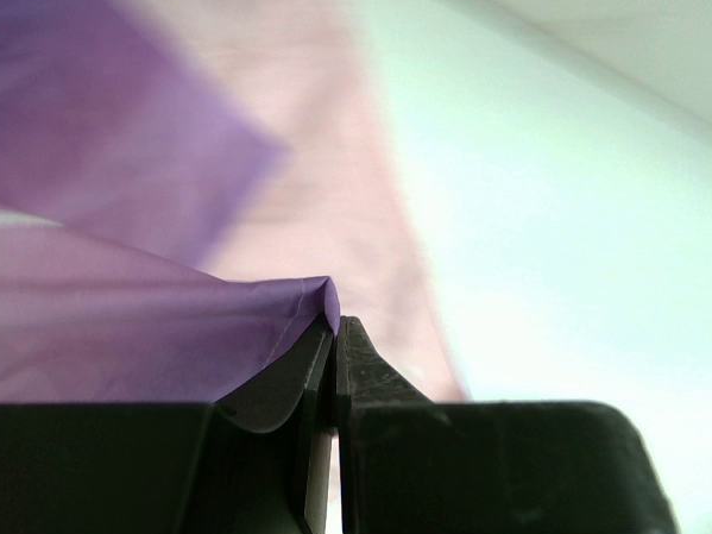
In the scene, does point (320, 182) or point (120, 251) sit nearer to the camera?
point (120, 251)

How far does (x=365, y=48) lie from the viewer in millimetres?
281

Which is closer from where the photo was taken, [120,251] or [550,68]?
[120,251]

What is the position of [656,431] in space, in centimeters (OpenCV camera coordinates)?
(29.8, 16.3, 45.5)

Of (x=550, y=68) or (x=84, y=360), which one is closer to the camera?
(x=84, y=360)

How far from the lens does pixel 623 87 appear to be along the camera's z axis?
391 mm

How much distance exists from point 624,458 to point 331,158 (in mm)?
254

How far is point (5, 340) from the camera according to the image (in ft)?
0.597

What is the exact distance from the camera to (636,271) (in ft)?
1.377

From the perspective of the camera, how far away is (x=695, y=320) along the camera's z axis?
0.482m

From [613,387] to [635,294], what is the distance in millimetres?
86

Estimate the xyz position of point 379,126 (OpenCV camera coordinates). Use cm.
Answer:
(1.4, -8.6, 28.6)

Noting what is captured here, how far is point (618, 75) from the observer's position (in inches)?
14.70

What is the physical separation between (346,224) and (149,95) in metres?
0.123

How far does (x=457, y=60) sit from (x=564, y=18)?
0.077 m

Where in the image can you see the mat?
(138,326)

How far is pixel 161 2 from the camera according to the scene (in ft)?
0.742

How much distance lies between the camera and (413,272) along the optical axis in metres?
0.301
